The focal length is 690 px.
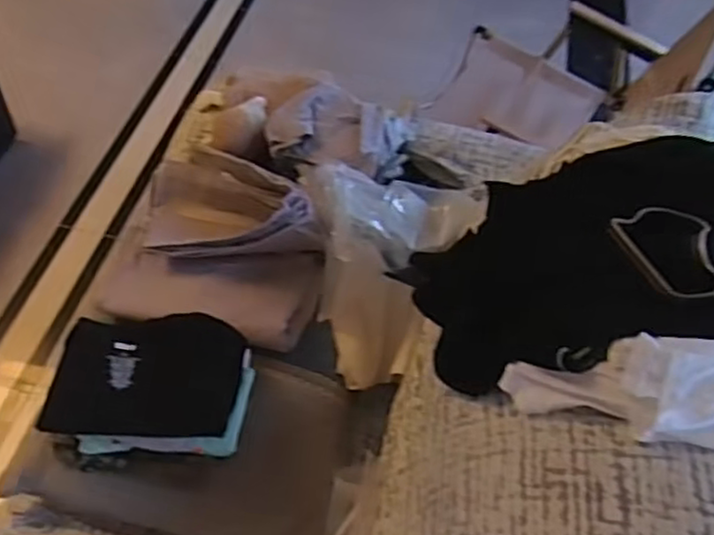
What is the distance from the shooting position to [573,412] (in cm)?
71.7

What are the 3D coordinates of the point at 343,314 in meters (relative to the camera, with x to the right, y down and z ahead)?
(-0.022, 0.073, 1.060)

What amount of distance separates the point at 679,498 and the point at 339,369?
1.717 feet

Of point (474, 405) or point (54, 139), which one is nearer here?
point (474, 405)

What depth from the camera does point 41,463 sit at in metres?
0.913

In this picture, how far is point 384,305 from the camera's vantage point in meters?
1.098

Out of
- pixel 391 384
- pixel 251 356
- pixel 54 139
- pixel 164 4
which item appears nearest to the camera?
pixel 251 356

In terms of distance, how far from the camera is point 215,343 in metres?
0.896

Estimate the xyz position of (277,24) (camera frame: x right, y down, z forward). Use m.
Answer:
(-0.269, -0.824, 2.327)

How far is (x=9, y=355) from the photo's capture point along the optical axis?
60.41 inches

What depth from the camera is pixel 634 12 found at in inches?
97.83

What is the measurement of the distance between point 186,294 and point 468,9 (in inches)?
81.92

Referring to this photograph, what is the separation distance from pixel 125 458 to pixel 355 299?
401 millimetres

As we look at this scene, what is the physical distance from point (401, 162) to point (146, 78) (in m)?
1.324

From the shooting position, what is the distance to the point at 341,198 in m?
1.050

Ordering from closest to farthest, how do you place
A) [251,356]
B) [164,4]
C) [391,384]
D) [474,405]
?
[474,405] < [251,356] < [391,384] < [164,4]

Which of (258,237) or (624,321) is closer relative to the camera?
(624,321)

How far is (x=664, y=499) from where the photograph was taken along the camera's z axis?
2.051 feet

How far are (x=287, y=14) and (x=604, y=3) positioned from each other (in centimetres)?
118.1

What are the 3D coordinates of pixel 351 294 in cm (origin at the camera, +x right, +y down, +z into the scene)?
(-0.9, 4.1, 105.3)

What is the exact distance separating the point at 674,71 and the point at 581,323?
952 mm

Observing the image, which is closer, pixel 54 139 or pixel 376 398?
pixel 376 398

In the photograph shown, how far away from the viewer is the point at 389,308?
110.7 cm
